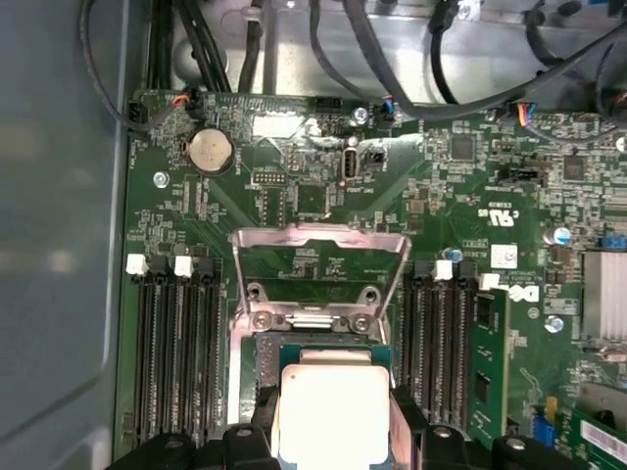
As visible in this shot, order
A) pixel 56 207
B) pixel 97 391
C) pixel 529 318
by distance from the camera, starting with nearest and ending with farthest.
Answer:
1. pixel 56 207
2. pixel 97 391
3. pixel 529 318

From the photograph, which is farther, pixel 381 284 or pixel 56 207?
pixel 381 284

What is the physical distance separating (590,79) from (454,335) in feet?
0.477

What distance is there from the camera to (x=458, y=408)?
0.606 ft

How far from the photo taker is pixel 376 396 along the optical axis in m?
0.147

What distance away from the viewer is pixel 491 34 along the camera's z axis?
0.209 meters

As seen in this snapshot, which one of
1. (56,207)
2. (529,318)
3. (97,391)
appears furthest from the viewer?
(529,318)

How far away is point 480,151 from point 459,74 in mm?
47

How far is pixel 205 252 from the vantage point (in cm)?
18.5

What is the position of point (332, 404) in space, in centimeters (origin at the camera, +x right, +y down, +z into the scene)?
(0.8, 6.3, 14.7)

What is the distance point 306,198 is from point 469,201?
0.081 meters

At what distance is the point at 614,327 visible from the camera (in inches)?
7.29

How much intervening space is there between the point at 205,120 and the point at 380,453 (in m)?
0.165

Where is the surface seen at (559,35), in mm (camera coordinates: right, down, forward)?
(137, -112, 212)

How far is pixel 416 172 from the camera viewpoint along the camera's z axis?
0.627ft

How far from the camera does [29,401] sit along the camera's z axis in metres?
0.125

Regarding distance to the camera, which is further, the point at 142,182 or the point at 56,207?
the point at 142,182

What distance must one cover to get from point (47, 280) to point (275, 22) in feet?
0.540

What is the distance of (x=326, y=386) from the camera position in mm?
147

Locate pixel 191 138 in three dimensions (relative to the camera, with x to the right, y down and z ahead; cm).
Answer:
(-5.6, -4.7, 18.1)

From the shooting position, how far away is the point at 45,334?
131 millimetres

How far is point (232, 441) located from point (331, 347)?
66mm

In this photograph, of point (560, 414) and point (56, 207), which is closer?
point (56, 207)
